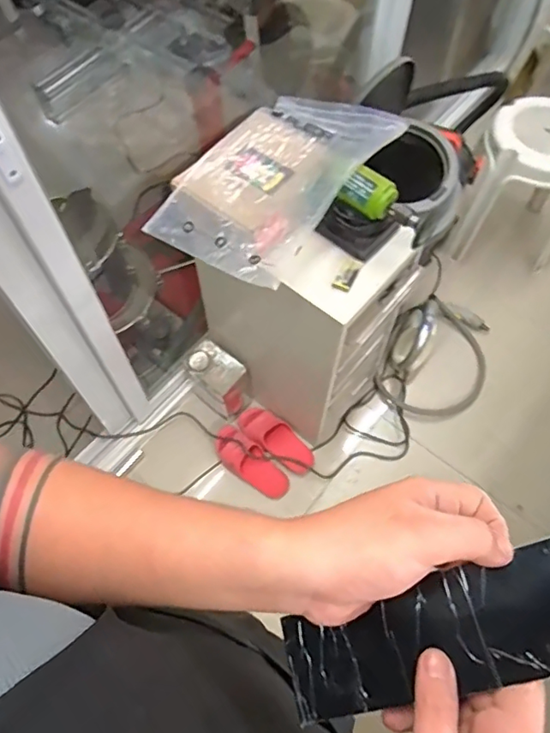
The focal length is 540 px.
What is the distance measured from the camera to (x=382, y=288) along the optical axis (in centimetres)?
102.6

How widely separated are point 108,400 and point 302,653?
115.2 centimetres

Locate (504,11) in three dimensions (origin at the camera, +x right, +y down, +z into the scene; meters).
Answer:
(0.953, -1.477, 2.227)

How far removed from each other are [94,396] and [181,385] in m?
0.268

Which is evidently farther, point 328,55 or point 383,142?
point 328,55

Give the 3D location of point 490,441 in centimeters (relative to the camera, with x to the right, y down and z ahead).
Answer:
(65.7, 22.9, 163.2)

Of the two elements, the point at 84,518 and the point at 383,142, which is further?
the point at 383,142

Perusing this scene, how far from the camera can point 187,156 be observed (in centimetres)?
112.8

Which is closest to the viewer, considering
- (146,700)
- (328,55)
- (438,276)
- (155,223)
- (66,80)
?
(146,700)

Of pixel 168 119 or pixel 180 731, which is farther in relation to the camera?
pixel 168 119

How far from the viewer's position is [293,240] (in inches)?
35.90

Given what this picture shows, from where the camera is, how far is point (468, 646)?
334 millimetres

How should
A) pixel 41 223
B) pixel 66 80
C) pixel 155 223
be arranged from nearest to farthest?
pixel 41 223, pixel 155 223, pixel 66 80

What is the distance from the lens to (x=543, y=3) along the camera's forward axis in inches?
84.16

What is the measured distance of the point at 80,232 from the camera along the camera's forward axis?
1404 mm

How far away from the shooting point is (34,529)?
1.094 ft

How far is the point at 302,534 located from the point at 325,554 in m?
0.017

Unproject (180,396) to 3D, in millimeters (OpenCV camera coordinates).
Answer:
(-283, 88, 1601)

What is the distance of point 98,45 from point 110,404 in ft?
2.759

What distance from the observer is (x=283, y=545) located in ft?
1.039

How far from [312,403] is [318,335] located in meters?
0.235

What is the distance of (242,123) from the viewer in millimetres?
1097

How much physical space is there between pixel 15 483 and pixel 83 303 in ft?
2.541
